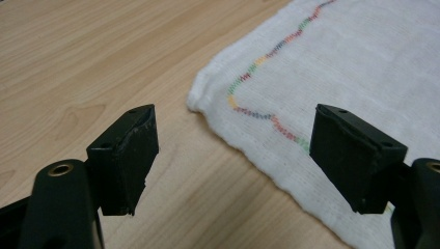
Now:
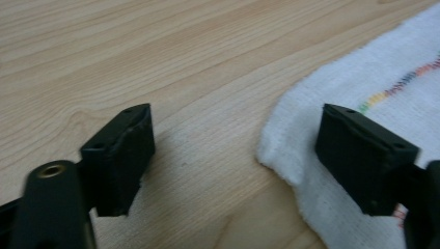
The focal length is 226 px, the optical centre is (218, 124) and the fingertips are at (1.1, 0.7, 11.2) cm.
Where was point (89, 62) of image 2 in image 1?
[70, 75]
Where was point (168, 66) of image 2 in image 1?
[126, 68]
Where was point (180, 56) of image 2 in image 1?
[132, 60]
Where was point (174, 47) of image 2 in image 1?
[128, 55]
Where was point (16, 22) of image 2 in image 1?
[10, 59]
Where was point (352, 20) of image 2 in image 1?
[245, 15]
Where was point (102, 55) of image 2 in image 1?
[78, 69]
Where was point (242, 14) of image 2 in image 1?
[171, 25]
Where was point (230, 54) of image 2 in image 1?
[166, 52]
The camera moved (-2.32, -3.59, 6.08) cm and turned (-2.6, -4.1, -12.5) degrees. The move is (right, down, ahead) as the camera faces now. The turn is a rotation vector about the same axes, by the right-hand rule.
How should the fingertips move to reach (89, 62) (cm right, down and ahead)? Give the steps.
Match in image 1: (70, 75)
Lens distortion: small
With the camera's turn undone = (70, 75) rotated by (2.6, 4.1, 12.5) degrees = (105, 38)
Parallax in y = 38 - 62 = -24 px
Pixels from centre = 38 - 124 = -86 px
Depth = (focal length * move down - pixels from centre * move ahead) / parallax = (226 * (-3.59) - (-86) * 6.08) / (-24) = (-811.34 - (-522.88)) / (-24) = -288.46 / (-24) = 12.0 cm
Right of the camera = (x - centre x) * depth / focal length = (89 - 218) * 12.0 / 226 = -6.8 cm
Down from the camera = (y - centre y) * depth / focal length = (62 - 124) * 12.0 / 226 = -3.3 cm
Offset = (right, down, depth) - fingertips = (-6.8, -3.3, 12.0) - (1.1, 0.7, 11.2) = (-7.9, -4.0, 0.8) cm
Between the fingers? no
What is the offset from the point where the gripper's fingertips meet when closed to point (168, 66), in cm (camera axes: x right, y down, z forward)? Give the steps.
Match in image 1: (126, 68)
Lens distortion: small
With the camera's turn undone = (126, 68) rotated by (2.6, 4.1, 12.5) degrees = (158, 42)
Parallax in y = 42 - 66 = -24 px
Pixels from centre = 42 - 124 = -82 px
Depth = (focal length * move down - pixels from centre * move ahead) / parallax = (226 * (-3.59) - (-82) * 6.08) / (-24) = (-811.34 - (-498.56)) / (-24) = -312.78 / (-24) = 13.0 cm
Right of the camera = (x - centre x) * depth / focal length = (168 - 218) * 13.0 / 226 = -2.9 cm
Down from the camera = (y - centre y) * depth / focal length = (66 - 124) * 13.0 / 226 = -3.3 cm
Offset = (right, down, depth) - fingertips = (-2.9, -3.3, 13.0) - (1.1, 0.7, 11.2) = (-4.0, -4.0, 1.8) cm
Between the fingers? no
